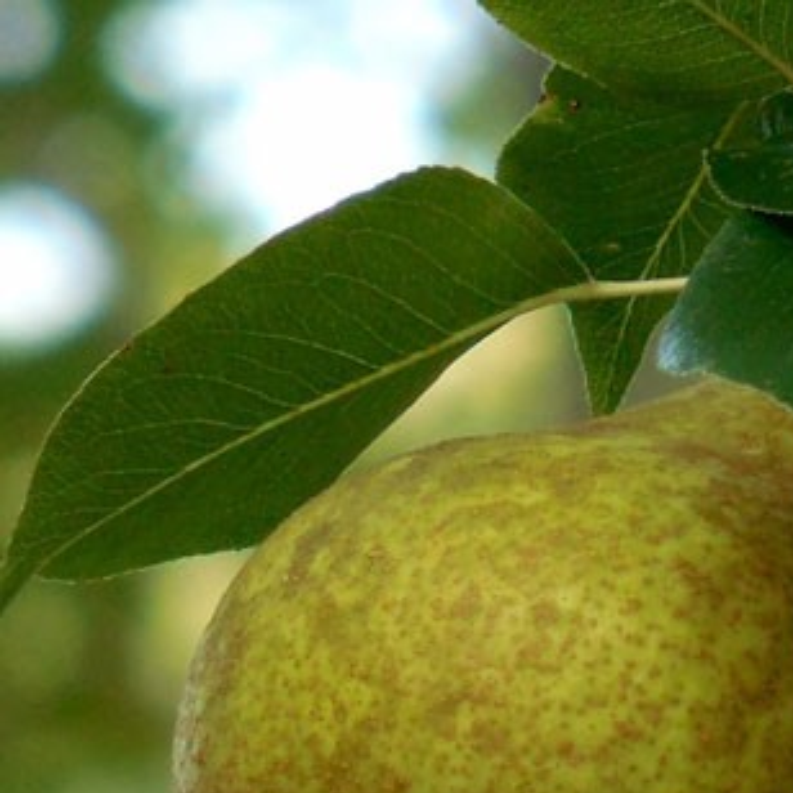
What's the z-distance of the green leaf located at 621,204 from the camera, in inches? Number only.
16.5
